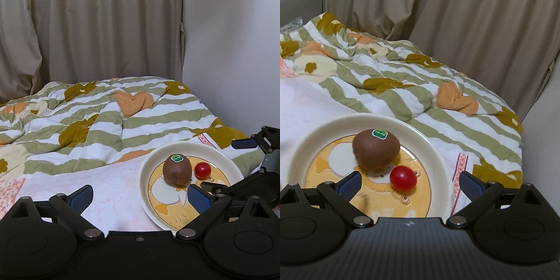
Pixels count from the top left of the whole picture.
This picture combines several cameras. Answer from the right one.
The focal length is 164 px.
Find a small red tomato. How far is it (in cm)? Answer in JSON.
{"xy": [403, 177], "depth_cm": 18.7}
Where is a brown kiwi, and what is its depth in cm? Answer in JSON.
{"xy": [375, 150], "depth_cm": 18.8}
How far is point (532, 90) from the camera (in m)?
0.881
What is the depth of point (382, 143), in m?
0.192
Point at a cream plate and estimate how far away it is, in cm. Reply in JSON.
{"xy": [304, 140], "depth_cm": 17.7}
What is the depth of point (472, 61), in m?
1.079
